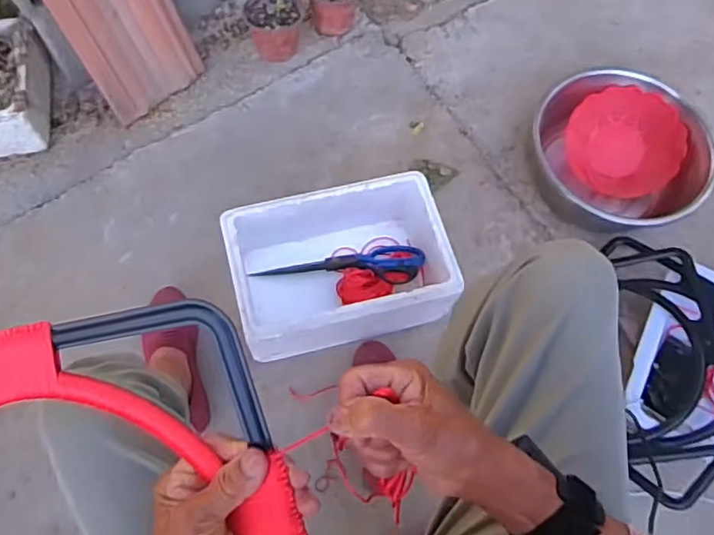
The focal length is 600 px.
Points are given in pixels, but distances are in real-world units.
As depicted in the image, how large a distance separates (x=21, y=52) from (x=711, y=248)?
4.439 feet

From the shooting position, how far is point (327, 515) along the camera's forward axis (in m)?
0.901

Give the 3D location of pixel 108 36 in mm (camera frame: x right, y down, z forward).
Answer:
(-464, -433, 1111)

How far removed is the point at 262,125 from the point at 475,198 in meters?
0.434

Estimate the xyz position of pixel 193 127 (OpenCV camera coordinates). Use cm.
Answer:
(-31.9, -27.4, 116.2)

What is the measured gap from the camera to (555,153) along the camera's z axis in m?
1.170

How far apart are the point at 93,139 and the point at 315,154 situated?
44.8cm

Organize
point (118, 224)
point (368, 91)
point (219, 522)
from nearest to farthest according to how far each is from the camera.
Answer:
1. point (219, 522)
2. point (118, 224)
3. point (368, 91)

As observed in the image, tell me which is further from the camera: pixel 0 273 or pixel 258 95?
pixel 258 95

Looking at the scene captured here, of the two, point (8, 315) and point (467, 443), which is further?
point (8, 315)

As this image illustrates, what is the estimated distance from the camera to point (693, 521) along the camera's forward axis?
940 mm

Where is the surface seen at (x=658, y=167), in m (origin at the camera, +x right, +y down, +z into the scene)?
(0.571, -0.190, 1.157)

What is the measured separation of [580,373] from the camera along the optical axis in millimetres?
563

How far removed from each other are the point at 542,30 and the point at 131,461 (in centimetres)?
121.6

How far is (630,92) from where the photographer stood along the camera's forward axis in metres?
1.156

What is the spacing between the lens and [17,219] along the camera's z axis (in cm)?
111.5

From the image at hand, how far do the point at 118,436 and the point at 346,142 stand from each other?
31.07 inches

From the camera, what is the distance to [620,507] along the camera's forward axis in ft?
1.795

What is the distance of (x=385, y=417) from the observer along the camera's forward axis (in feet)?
1.230

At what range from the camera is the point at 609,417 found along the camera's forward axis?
563 millimetres

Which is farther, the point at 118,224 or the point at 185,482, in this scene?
the point at 118,224

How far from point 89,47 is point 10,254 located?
0.410m

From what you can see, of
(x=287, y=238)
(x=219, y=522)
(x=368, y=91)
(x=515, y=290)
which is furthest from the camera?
(x=368, y=91)
